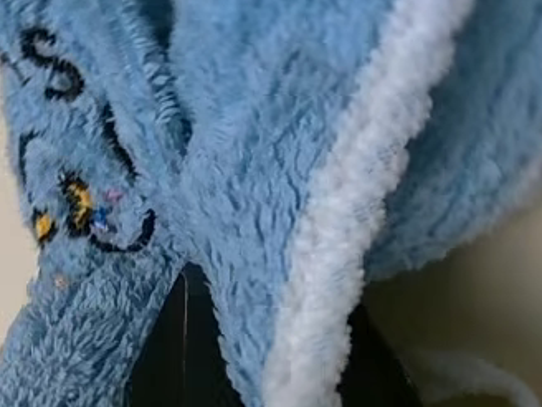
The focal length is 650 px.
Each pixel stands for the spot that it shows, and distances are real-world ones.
[INFO] distance from point (40, 181) to point (480, 182): 7.8 centimeters
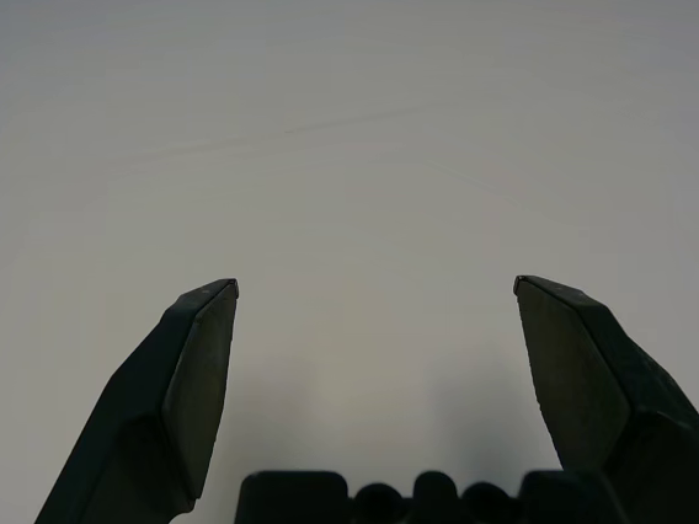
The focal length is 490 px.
[INFO] distance from point (542, 315) to point (686, 493): 4.7 centimeters
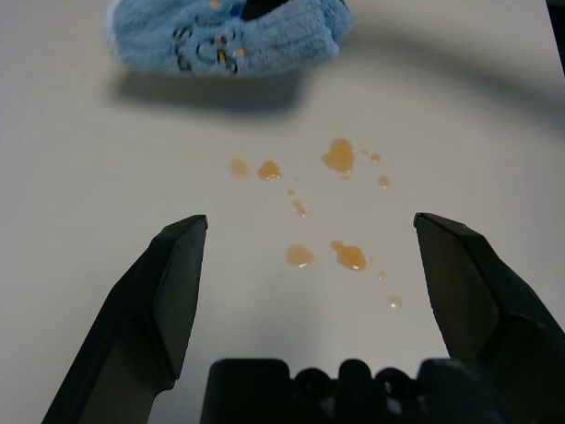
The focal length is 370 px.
[INFO] distance from point (344, 51) to point (166, 367): 37.6 centimeters
